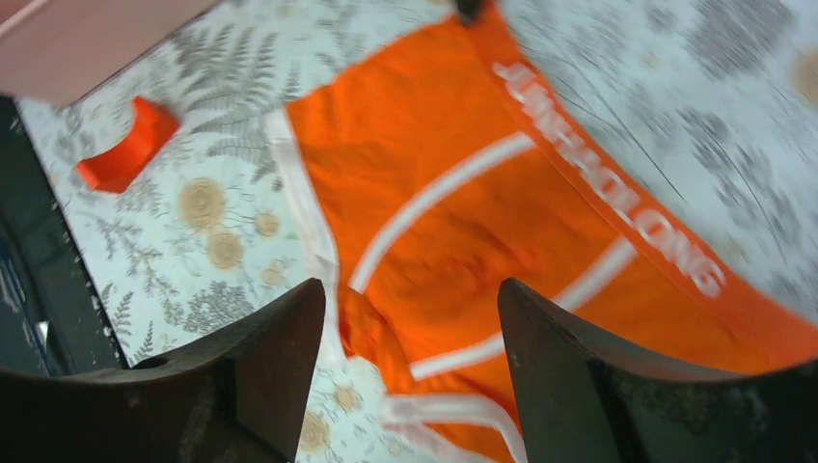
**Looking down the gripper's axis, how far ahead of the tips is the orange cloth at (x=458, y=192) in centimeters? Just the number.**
12.0

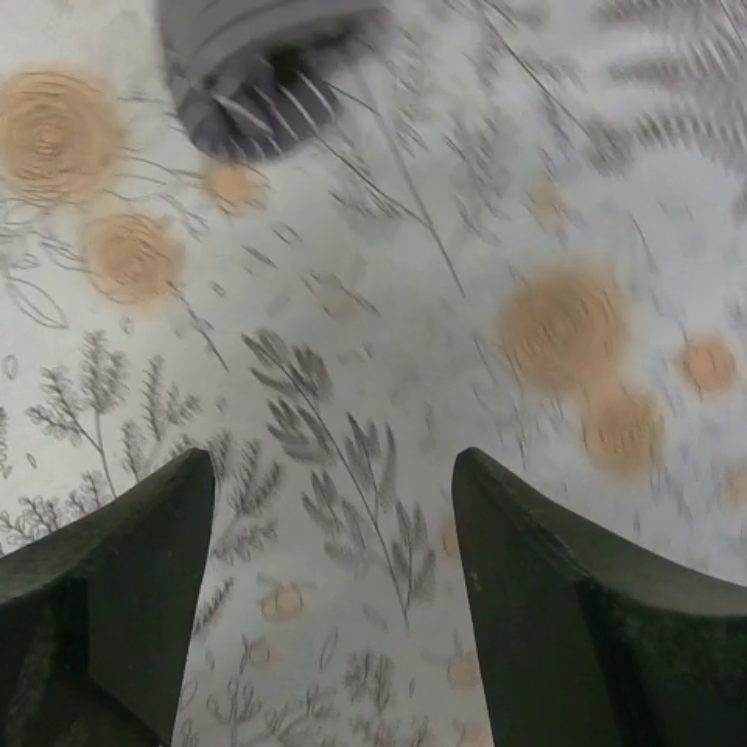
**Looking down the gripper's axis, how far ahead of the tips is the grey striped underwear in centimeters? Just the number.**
12.7

